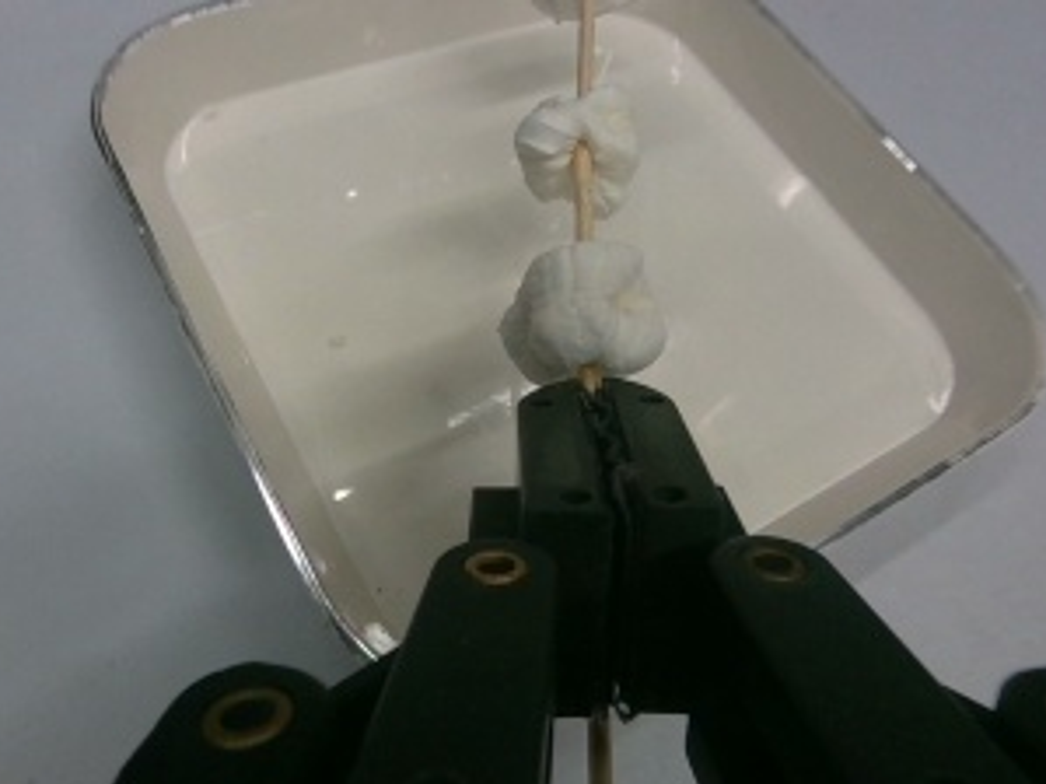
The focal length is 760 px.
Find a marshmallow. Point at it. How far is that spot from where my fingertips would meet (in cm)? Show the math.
Where the fingertips would meet: pixel (586, 464), depth ≈ 11.2 cm
Marshmallow: pixel (582, 320), depth ≈ 10.9 cm
Ahead = object depth − fingertip depth = 10.9 − 11.2 = -0.3 cm
Right of the fingertips ≈ -0.1 cm
Down from the fingertips ≈ -2.1 cm
Total distance = √(ahead² + right² + down²) = √((-0.3)² + (-0.1)² + (-2.1)²) = 2.1 cm
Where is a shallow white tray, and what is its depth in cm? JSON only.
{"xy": [302, 120], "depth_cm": 16.4}
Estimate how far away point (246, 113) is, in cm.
16.3
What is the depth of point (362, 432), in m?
0.135
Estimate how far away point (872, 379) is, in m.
0.157
